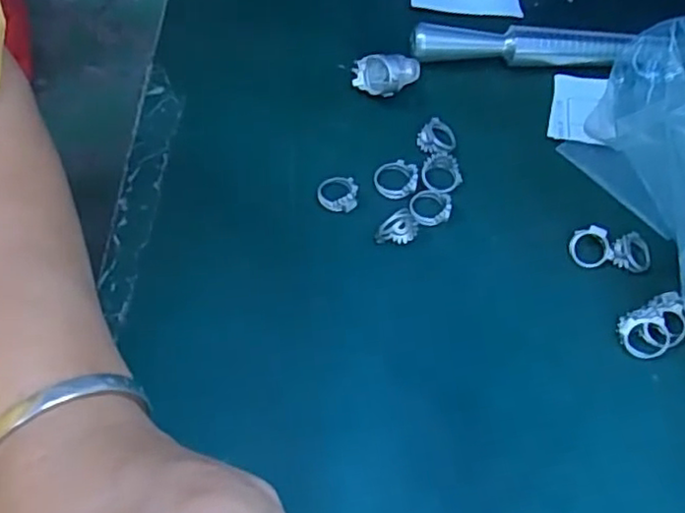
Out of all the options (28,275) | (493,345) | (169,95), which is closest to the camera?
(28,275)

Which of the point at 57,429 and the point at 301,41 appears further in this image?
the point at 301,41

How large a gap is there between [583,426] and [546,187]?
133mm

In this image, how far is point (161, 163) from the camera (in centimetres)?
35.1

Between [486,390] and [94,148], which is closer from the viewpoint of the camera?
[486,390]

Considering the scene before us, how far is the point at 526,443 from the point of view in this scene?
291 mm

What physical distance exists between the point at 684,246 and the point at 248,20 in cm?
28.5

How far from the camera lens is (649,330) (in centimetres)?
31.7

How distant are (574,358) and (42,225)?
243 mm

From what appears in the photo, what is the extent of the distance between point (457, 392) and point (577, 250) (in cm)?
10.4

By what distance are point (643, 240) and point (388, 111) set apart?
0.16 meters

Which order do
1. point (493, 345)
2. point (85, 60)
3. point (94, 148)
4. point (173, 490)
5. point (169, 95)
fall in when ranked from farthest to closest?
1. point (85, 60)
2. point (94, 148)
3. point (169, 95)
4. point (493, 345)
5. point (173, 490)

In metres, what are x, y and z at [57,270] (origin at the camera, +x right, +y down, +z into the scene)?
(-0.098, 0.005, 0.221)

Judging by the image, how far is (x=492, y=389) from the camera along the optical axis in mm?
304

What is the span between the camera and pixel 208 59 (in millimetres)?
390

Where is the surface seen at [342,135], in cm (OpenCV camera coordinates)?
(0.0, -6.9, 36.6)

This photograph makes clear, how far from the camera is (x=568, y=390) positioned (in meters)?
0.30

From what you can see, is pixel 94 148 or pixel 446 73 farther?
pixel 94 148

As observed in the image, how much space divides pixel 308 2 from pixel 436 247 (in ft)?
0.63

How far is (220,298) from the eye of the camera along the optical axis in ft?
1.04

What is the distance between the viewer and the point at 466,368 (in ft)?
1.01

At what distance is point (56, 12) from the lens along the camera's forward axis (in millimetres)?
1424

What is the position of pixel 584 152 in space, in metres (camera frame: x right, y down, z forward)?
(0.139, -0.060, 0.371)
